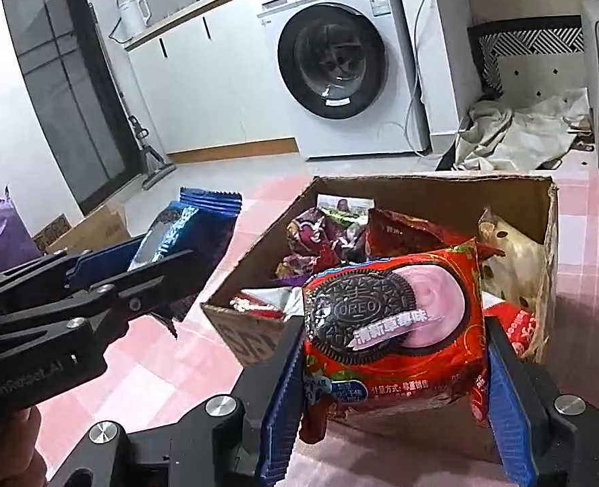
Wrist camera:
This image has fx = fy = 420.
Q: Which is the more distant of point (48, 123) and point (315, 88)? Tell me briefly.
A: Point (48, 123), I'd say.
Q: Where in the image can you see a cardboard box?
A: (91, 224)
Q: What is the distance between the camera and point (490, 201)? Tell me briefly.
A: About 0.31 m from the camera.
Q: Tell me how far into the scene the red Oreo packet at pixel (394, 326) sits, measured from the camera. Tell me briefly.
A: 0.10 m, roughly.
